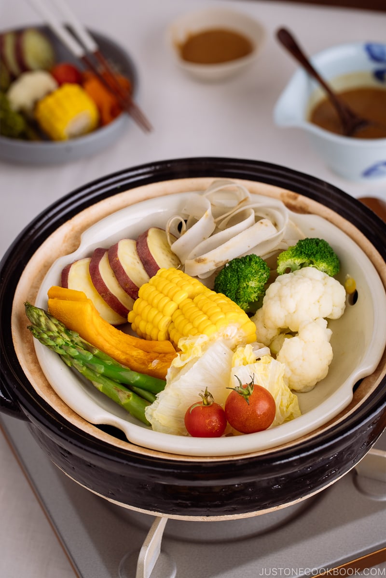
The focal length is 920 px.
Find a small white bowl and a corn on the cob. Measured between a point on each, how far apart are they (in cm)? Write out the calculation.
Small white bowl: pixel (211, 23), depth ≈ 94.4 cm
Corn on the cob: pixel (187, 310), depth ≈ 58.4 cm
Gap across the image ≈ 28.8 cm
Depth gap = 94.4 - 58.4 = 36.0 cm
Total distance = √(gap across the image² + depth gap²) = √(28.8² + 36.0²) = 46.1 cm
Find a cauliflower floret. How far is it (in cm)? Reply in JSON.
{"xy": [301, 300], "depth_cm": 59.5}
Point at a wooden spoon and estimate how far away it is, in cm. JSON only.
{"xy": [338, 104], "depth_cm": 80.7}
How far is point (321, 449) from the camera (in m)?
0.510
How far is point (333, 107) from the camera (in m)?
0.826
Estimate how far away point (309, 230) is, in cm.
63.9
